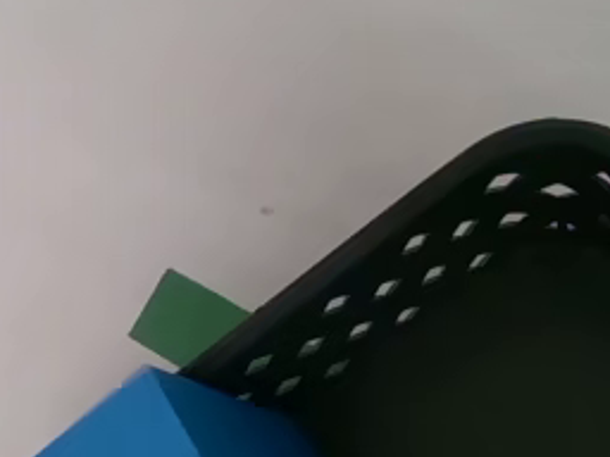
farthest of the point at (x=532, y=251) and the point at (x=1, y=270): the point at (x=1, y=270)
camera depth of the point at (x=70, y=220): 314 mm
the point at (x=91, y=77) depth estimate: 332 mm
range to the point at (x=172, y=298): 291 mm
the point at (x=537, y=405) z-depth: 248 mm
the point at (x=546, y=405) distance to camera: 247 mm
